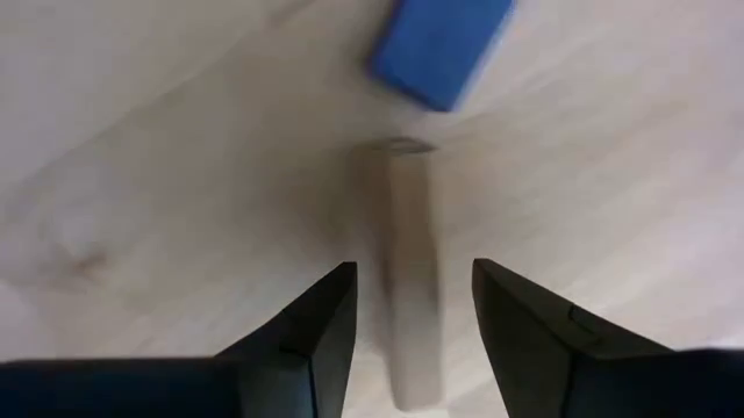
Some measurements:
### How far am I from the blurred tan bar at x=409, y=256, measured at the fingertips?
Approximately 0.015 m.

